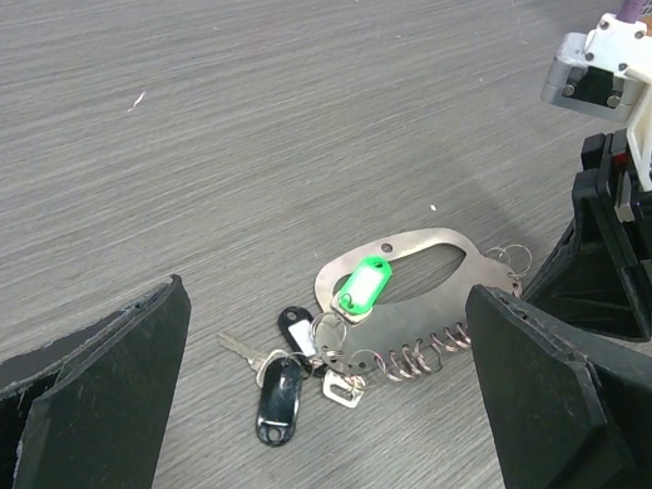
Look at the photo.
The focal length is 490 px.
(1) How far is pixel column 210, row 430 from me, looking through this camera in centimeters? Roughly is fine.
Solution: Around 26 centimeters.
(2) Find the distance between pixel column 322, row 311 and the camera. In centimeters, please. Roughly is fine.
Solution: That's 31 centimeters.
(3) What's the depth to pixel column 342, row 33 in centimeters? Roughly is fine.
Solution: Depth: 46 centimeters.
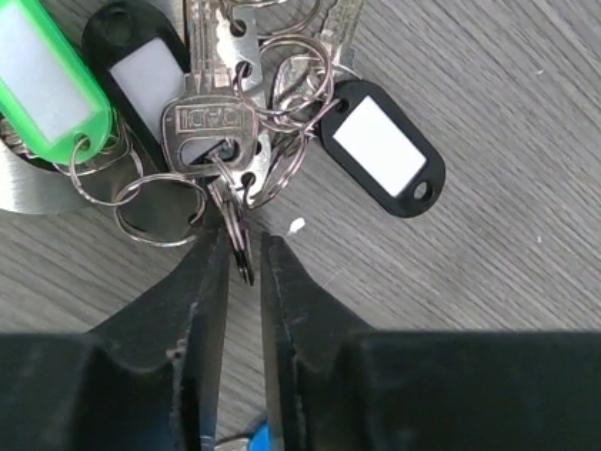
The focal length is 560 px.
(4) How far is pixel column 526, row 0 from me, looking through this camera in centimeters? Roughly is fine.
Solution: Around 16 centimeters.
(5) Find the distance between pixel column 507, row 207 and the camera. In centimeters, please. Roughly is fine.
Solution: That's 18 centimeters.
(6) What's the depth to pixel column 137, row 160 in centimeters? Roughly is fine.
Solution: Depth: 13 centimeters.
